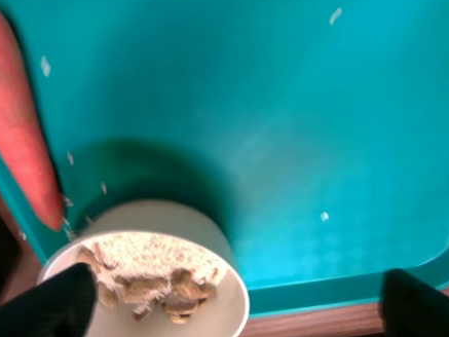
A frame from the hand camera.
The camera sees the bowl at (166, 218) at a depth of 7.4 inches.
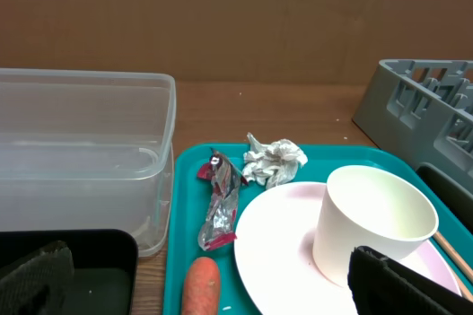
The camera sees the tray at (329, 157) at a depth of 16.0 inches.
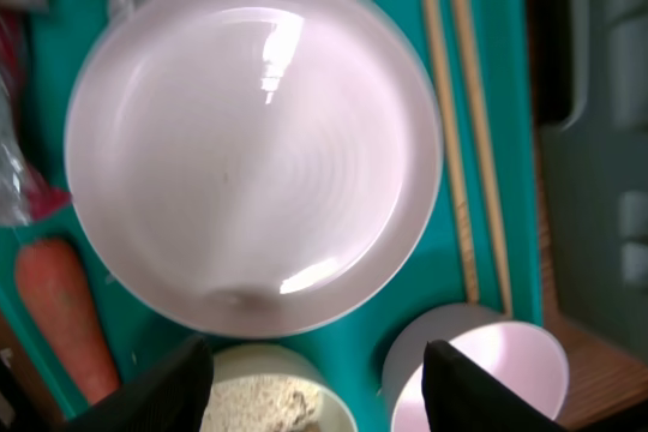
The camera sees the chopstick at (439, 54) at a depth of 8.5 inches.
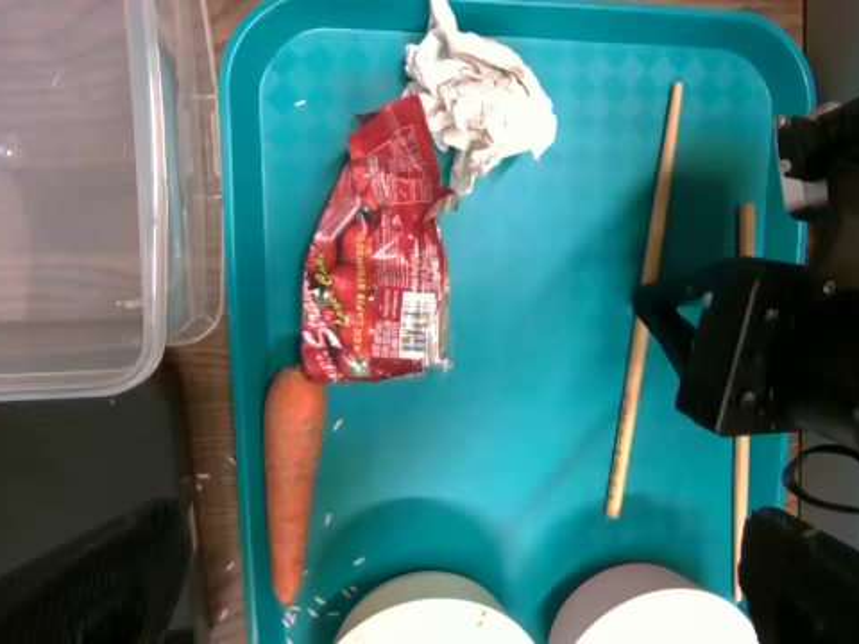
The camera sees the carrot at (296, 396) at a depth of 10.9 inches.
